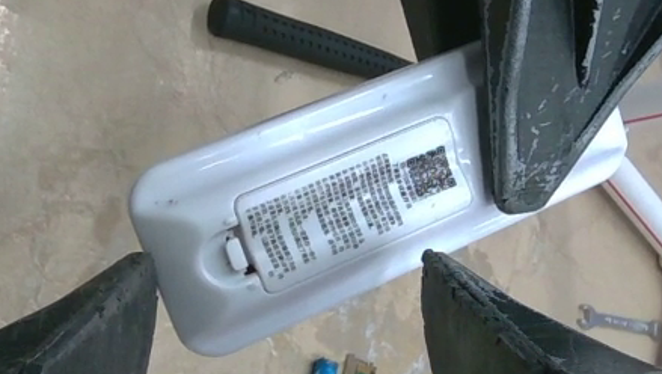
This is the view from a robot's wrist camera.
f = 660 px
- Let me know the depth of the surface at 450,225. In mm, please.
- 163 mm
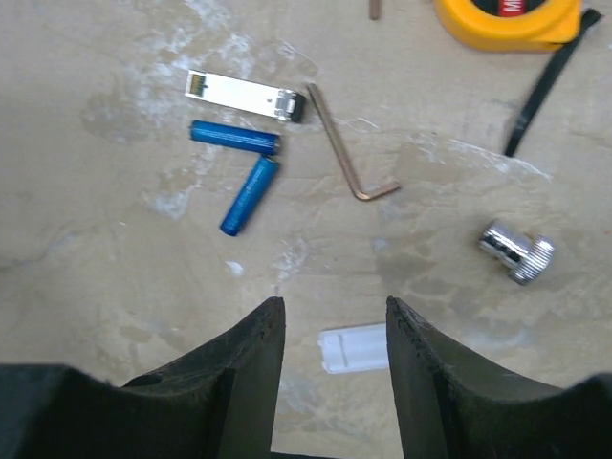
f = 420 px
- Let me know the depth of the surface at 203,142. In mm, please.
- 206 mm
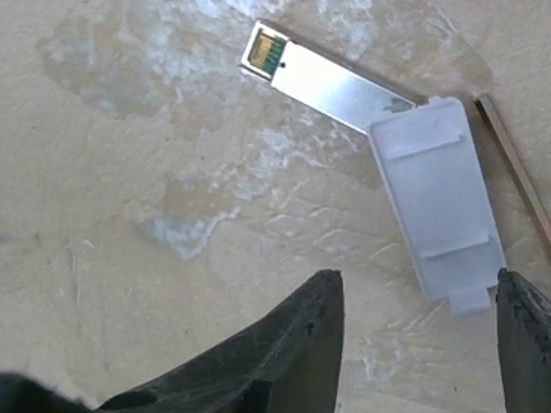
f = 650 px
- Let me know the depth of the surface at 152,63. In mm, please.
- 188 mm
